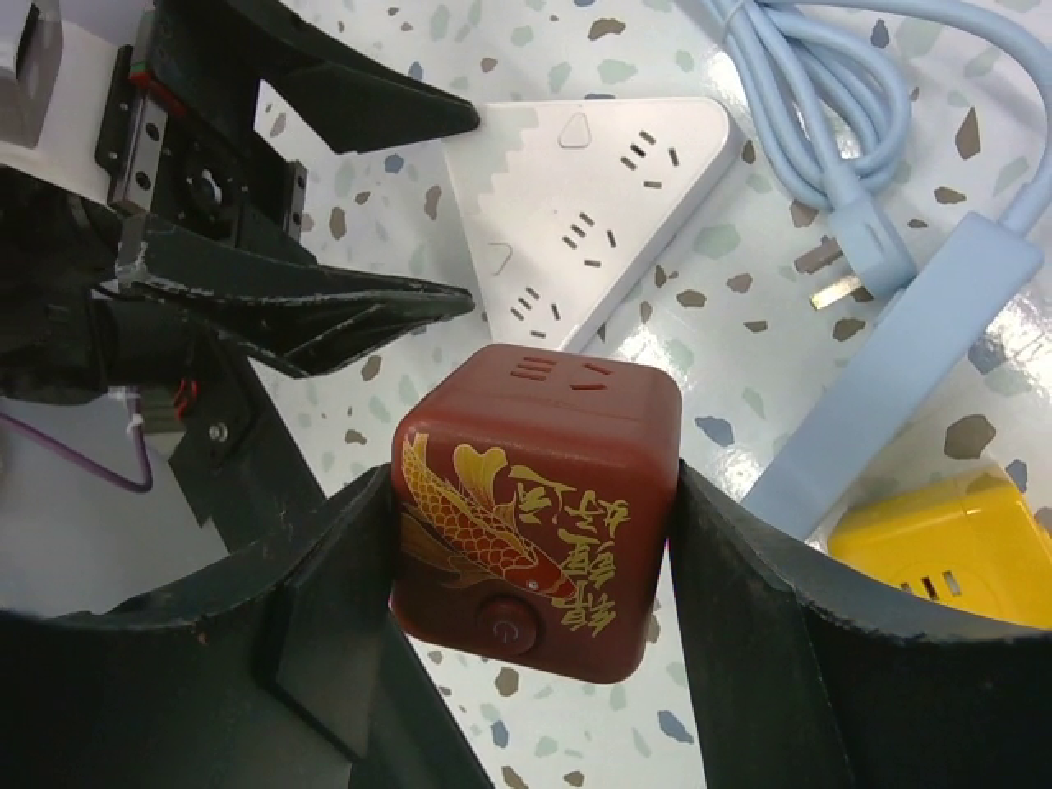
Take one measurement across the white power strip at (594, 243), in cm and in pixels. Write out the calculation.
Real span: about 10.0 cm
Edge pixels: (591, 100), (597, 329)
Span in the image = sqrt((597 - 591)^2 + (329 - 100)^2) = 229 px
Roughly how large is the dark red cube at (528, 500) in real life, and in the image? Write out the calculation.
Real span: about 7.1 cm
Edge pixels: (499, 658), (555, 354)
Span in the image = sqrt((555 - 499)^2 + (658 - 354)^2) = 309 px
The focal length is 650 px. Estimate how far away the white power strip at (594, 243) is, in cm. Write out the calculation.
Depth = focal length * real span / span in the image = 650 * 10.0 / 229 = 28.4 cm
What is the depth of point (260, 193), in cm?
28.4
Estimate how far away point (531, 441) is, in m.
0.120
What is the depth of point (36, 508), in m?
0.652
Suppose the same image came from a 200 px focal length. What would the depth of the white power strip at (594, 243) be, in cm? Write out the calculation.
Depth = focal length * real span / span in the image = 200 * 10.0 / 229 = 8.7 cm
